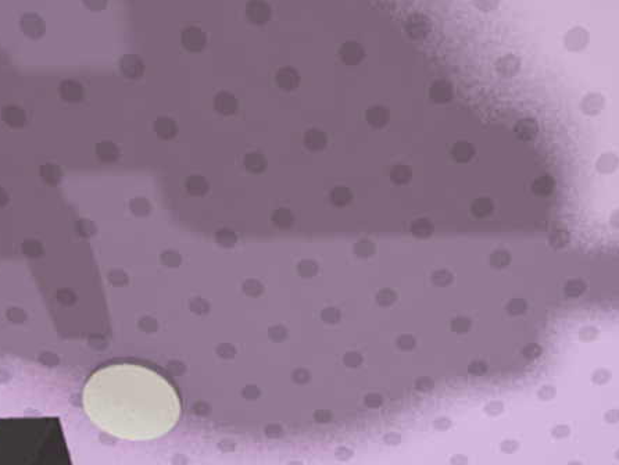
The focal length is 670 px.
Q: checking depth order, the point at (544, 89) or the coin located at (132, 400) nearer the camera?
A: I'd say the point at (544, 89).
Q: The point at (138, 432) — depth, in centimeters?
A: 14.5 cm from the camera.
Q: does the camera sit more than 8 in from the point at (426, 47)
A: no
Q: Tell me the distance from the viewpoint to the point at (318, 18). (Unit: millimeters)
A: I'd estimate 106 mm.
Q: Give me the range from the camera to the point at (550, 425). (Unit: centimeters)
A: I'd estimate 14.1 cm.
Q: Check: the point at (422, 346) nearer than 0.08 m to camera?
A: no
